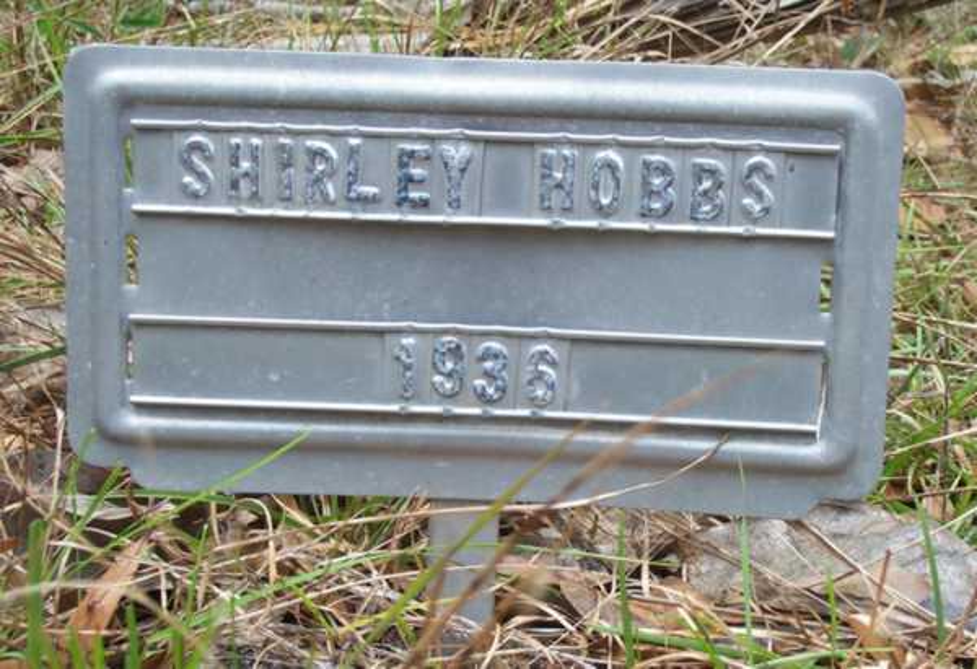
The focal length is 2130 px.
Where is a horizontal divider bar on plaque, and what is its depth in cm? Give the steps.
Pixel: (482, 134)
Edge pixels: (135, 124), (839, 148)
Apparent size = √((839 − 135)² + (148 − 124)²) = 704 px
Actual size ≈ 13.4 cm
Depth = focal length × actual size ÷ apparent size = 2130 × 13.4 ÷ 704 = 40.5 cm
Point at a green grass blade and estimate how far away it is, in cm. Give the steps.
Pixel: (933, 575)
Edge pixels: (920, 507), (941, 643)
Apparent size = √((941 − 920)² + (643 − 507)²) = 138 px
Actual size ≈ 2.7 cm
Depth = focal length × actual size ÷ apparent size = 2130 × 2.7 ÷ 138 = 41.7 cm
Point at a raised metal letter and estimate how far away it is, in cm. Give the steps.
Pixel: (455, 171)
Edge pixels: (453, 210), (456, 145)
Apparent size = √((456 − 453)² + (210 − 145)²) = 65 px
Actual size ≈ 1.2 cm
Depth = focal length × actual size ÷ apparent size = 2130 × 1.2 ÷ 65 = 39.3 cm
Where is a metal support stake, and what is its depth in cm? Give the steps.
Pixel: (464, 557)
Edge pixels: (451, 500), (479, 624)
Apparent size = √((479 − 451)² + (624 − 500)²) = 127 px
Actual size ≈ 2.6 cm
Depth = focal length × actual size ÷ apparent size = 2130 × 2.6 ÷ 127 = 43.6 cm
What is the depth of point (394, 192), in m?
0.409
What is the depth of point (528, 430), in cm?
41.8
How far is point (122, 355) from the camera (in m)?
0.420
